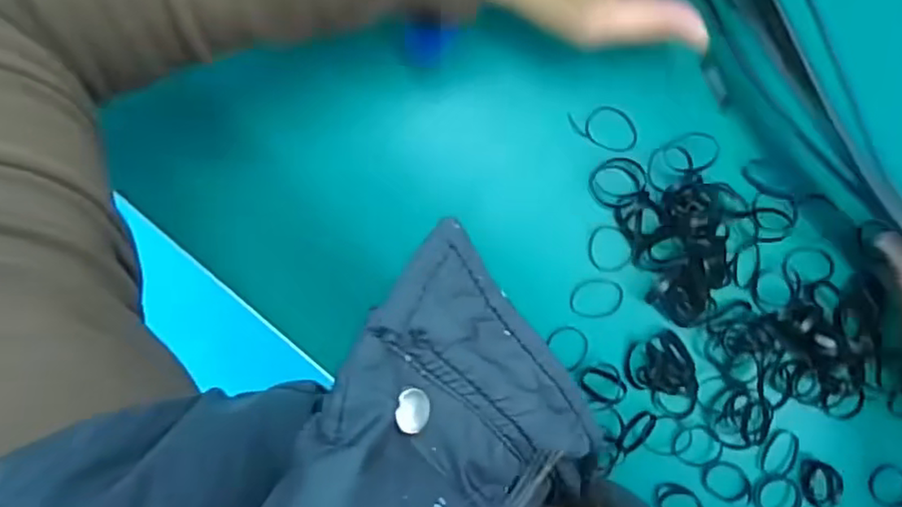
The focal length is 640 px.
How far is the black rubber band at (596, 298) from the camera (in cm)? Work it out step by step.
Edge pixels: (569, 299), (623, 298)
Real span ≈ 3.1 cm
Span in pixels = √((623 - 569)² + (299 - 298)²) = 54 px
Distance from the camera = focal length × real span / span in pixels = 640 × 3.1 / 54 = 36.7 cm
